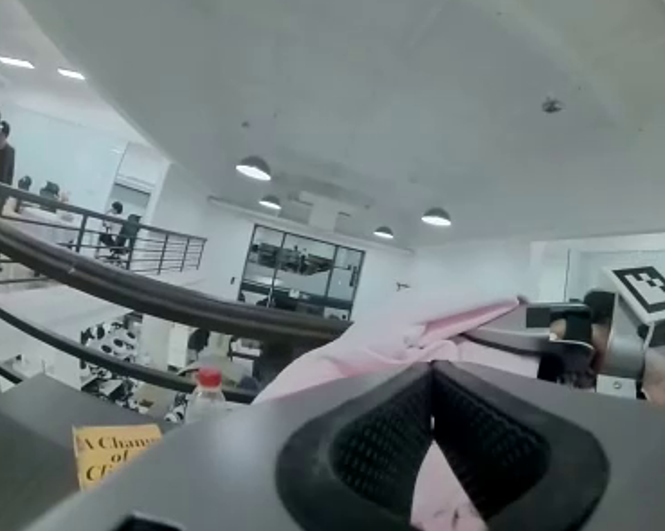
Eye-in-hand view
### Estimate the camera's range to the spot at pixel (611, 76). Answer in a sentence.
From the viewpoint of this photo, the spot at pixel (611, 76) is 4 ft away.

### Give the depth of the spot at pixel (332, 294) relative to the camera. Answer in a sentence.
The spot at pixel (332, 294) is at a depth of 24 ft.

### distance from camera to the spot at pixel (222, 0)? Answer in a sentence.
The picture puts the spot at pixel (222, 0) at a depth of 7 ft.

